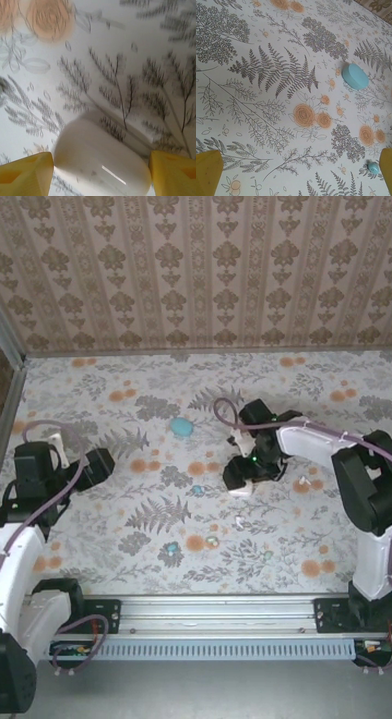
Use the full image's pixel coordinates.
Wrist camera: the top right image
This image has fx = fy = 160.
**Question:** How far away from the viewer does pixel x=219, y=103 sit? Answer in cm.
**Answer:** about 21.8 cm

**Question:** Between pixel x=267, y=64 and the teal case seen at x=355, y=76, what's closest to the camera?
**Answer:** pixel x=267, y=64

**Question:** please estimate depth for pixel x=265, y=16
Answer in cm.
**Answer:** about 29.9 cm

**Question:** Which is the closer of the two, pixel x=288, y=119 or pixel x=243, y=143?
**Answer:** pixel x=243, y=143

**Question:** Where along the depth axis is pixel x=223, y=128, counting from the camera? Answer in cm.
**Answer:** about 21.0 cm

**Question:** Checking: how far is pixel x=247, y=188 from my camera right now? Answer in cm.
**Answer:** about 20.1 cm

**Question:** Roughly how far is the teal case seen at x=355, y=76 from pixel x=223, y=128 in the actual scene? Answer in cm.
**Answer:** about 25.9 cm

